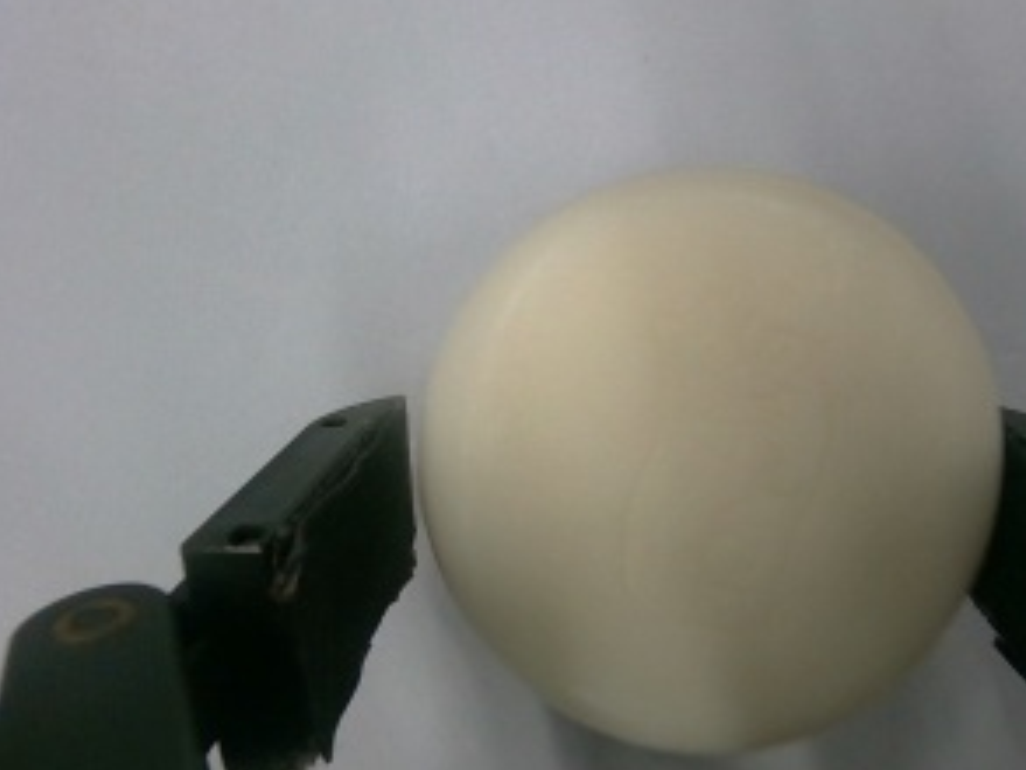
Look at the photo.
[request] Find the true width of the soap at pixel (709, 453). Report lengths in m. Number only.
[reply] 0.060
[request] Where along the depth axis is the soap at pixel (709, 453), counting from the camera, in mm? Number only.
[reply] 68
